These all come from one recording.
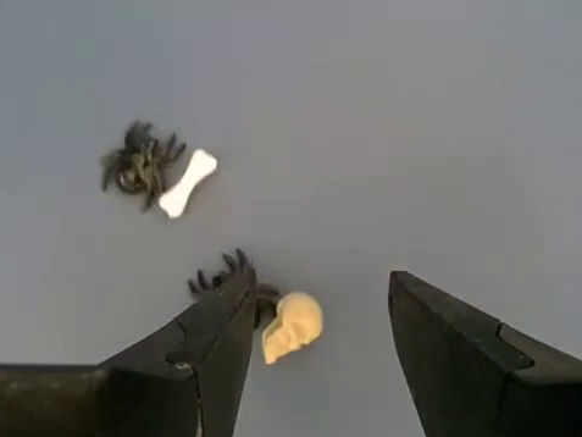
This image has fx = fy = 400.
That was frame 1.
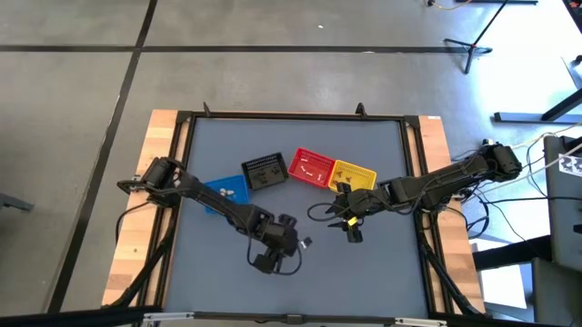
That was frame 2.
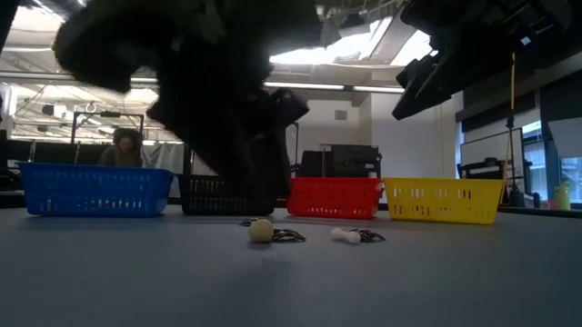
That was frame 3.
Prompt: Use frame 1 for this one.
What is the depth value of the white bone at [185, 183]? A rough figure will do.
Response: Roughly 0.14m.

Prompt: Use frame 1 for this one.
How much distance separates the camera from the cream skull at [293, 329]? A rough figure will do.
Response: Roughly 0.12m.

